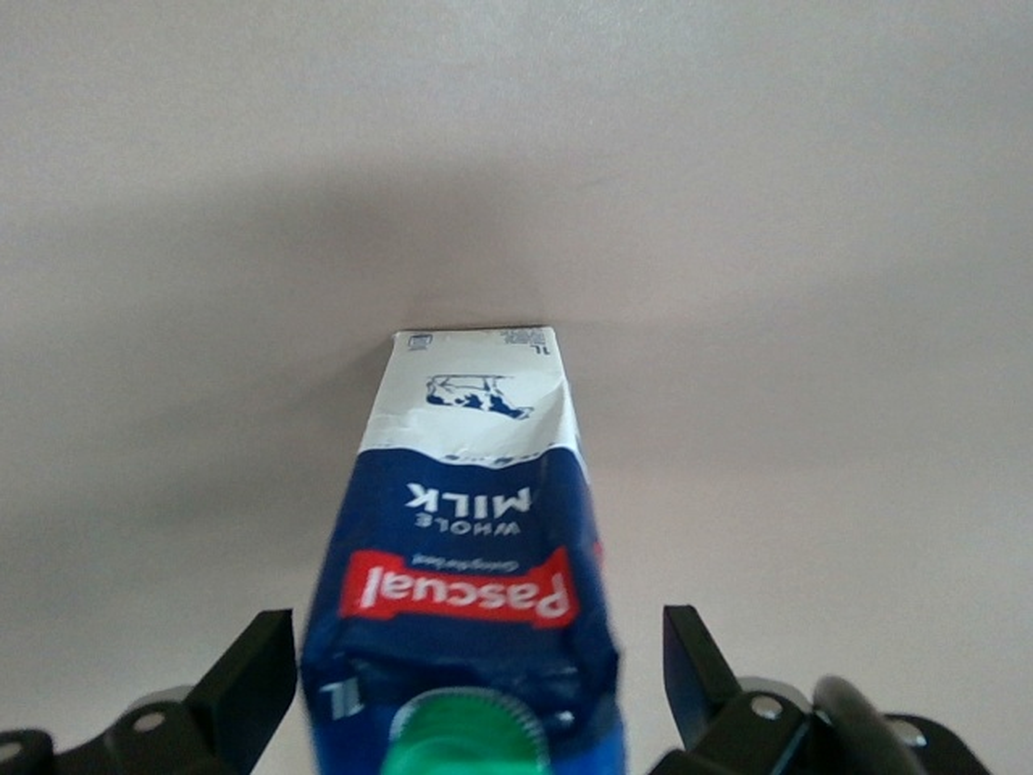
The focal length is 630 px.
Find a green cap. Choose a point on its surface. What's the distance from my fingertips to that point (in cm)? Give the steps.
Where the fingertips would meet: pixel (479, 617), depth ≈ 16.4 cm
Green cap: pixel (457, 730), depth ≈ 12.1 cm
Forward = object depth - fingertip depth = 12.1 - 16.4 = -4.3 cm
Right of the fingertips ≈ -0.1 cm
Down from the fingertips ≈ 0.7 cm
Total distance = sqrt(forward^2 + right^2 + down^2) = sqrt((-4.3)^2 + (-0.1)^2 + 0.7^2) = 4.4 cm
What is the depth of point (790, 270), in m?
0.295
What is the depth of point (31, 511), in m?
0.309
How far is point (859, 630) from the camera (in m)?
0.398
